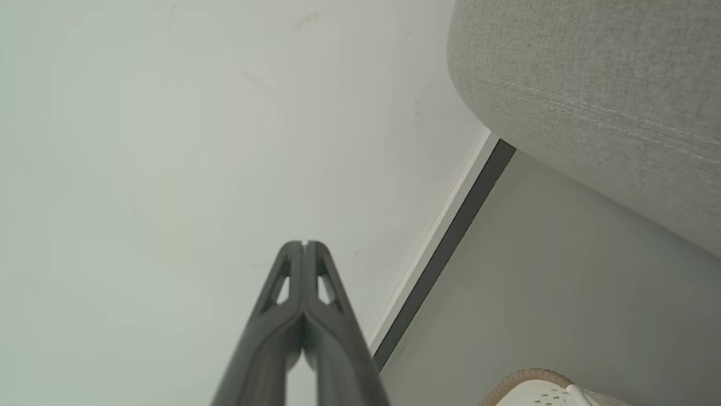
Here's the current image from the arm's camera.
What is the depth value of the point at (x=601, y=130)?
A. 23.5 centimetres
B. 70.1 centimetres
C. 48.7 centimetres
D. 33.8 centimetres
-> A.
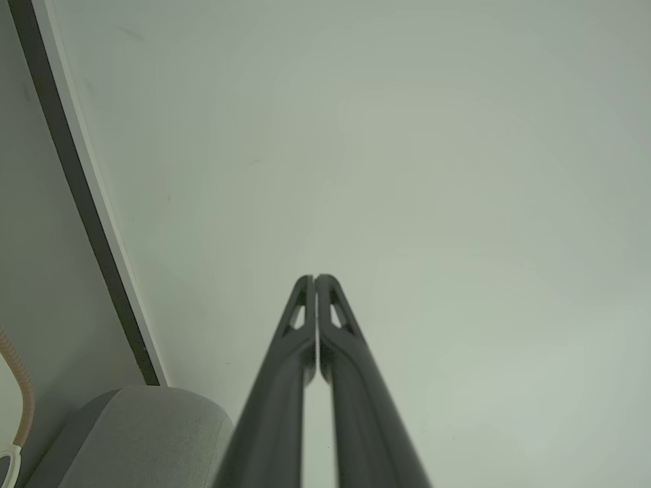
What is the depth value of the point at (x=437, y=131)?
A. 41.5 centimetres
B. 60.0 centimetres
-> B.
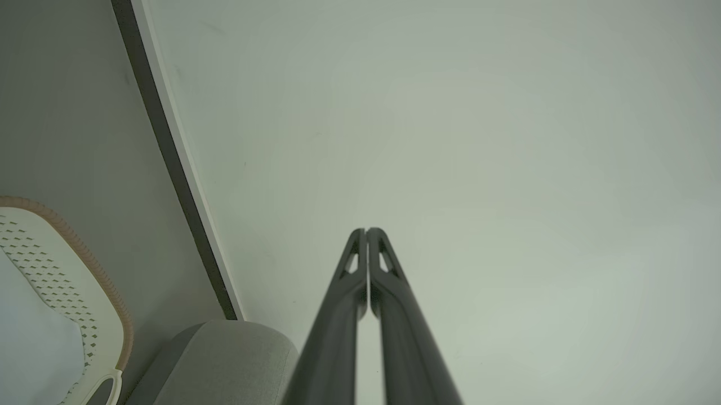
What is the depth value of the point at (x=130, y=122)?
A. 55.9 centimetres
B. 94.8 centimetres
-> A.
